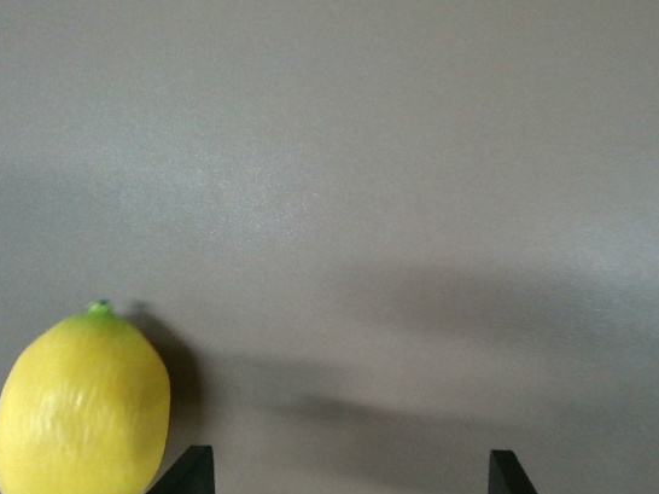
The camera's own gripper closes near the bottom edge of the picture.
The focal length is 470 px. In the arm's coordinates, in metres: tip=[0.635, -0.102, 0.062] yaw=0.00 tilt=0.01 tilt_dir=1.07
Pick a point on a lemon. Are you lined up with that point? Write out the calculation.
Lemon: pixel (80, 417)
Spot straight below the gripper: (360, 411)
Error right in the image ≈ -0.102 m
Error up in the image ≈ 0.018 m
Image right, in the arm's axes = (cos(yaw), sin(yaw)) = (cos(0.00), sin(0.00)) = (1.000, 0.000)
Image up, in the arm's axes = (-sin(yaw), cos(yaw)) = (0.000, 1.000)
Move = error right × image right + error up × image up = -0.102 × (1.000, 0.000) + 0.018 × (0.000, 1.000) = (-0.102, 0.018) m
Goal = tip + move = (0.635, -0.102) + (-0.102, 0.018) = (0.533, -0.084) m
Length of the move = √((-0.102)² + 0.018²) = 0.104 m
Lined up (within 0.02 m)? 0.104 ≥ 0.02, so no
